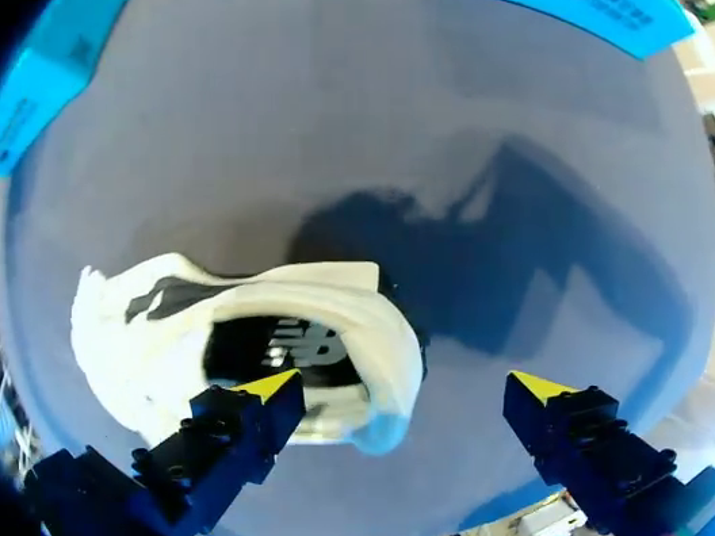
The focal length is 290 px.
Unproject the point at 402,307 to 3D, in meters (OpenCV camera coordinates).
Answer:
(0.032, 0.029, 0.203)

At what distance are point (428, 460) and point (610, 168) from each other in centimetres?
35.0

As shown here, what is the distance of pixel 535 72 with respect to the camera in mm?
183

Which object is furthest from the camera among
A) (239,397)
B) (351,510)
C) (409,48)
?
(351,510)

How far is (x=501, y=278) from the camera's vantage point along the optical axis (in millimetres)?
202

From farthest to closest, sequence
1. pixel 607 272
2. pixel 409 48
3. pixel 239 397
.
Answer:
pixel 607 272, pixel 409 48, pixel 239 397

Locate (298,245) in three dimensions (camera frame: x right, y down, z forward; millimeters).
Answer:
(-41, -15, 196)

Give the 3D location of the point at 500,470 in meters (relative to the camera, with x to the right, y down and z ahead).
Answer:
(0.145, 0.224, 0.224)

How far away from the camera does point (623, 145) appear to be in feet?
0.62

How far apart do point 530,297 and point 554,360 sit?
0.252 feet

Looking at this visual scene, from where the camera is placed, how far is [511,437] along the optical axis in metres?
0.22

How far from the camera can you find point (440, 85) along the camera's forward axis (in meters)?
0.18

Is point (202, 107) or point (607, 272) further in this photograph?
point (607, 272)

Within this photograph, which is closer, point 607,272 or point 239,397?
point 239,397

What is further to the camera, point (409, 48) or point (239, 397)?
point (409, 48)

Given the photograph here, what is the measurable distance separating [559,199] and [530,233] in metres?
0.05

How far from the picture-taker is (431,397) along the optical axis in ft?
0.69

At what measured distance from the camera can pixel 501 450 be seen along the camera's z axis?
221mm

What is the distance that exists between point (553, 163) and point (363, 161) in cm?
16.5

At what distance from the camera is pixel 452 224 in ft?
0.65

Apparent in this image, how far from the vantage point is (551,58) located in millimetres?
181

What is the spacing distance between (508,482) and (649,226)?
35.6cm

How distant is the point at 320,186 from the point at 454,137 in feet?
0.35
